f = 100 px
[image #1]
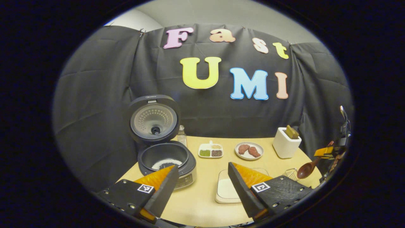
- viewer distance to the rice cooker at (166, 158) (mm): 480
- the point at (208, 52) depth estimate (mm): 717
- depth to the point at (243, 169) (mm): 111
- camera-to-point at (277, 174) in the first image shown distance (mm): 373
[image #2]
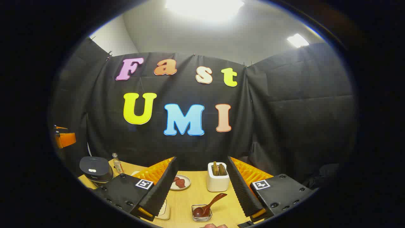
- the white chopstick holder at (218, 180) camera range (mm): 437
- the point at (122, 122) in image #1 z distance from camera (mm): 743
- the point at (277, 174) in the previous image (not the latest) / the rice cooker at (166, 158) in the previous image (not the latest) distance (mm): 659
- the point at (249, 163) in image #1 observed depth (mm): 520
